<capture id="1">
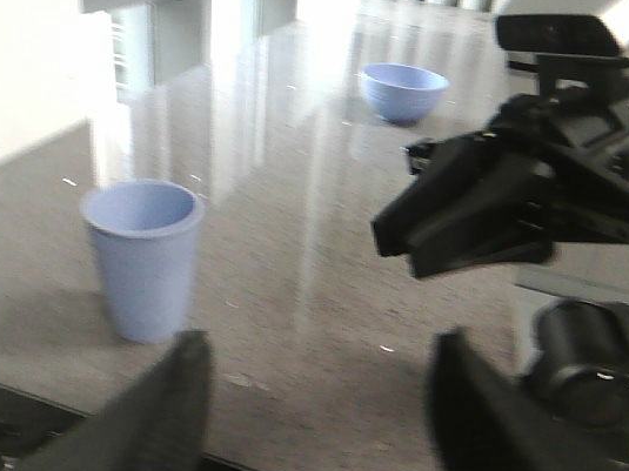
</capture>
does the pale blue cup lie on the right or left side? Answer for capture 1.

left

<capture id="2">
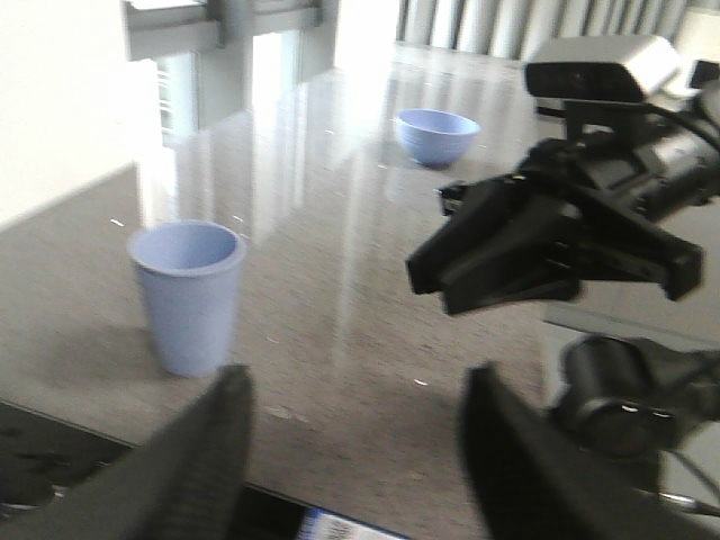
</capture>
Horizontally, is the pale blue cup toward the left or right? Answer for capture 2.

left

